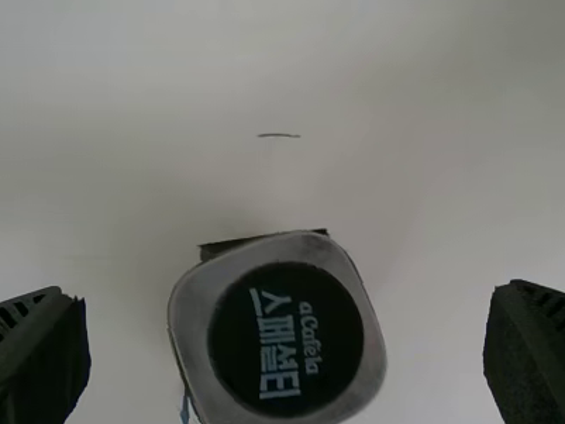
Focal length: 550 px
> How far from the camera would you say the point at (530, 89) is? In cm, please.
33.5 cm from the camera.
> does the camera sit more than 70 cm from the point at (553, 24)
No.
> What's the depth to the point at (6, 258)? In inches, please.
About 11.6 in from the camera.
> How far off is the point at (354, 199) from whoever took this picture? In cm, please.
The camera is 31.3 cm from the point at (354, 199).
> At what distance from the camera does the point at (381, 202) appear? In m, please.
It's about 0.314 m away.
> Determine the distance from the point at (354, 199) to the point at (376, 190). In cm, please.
Just about 1.4 cm.
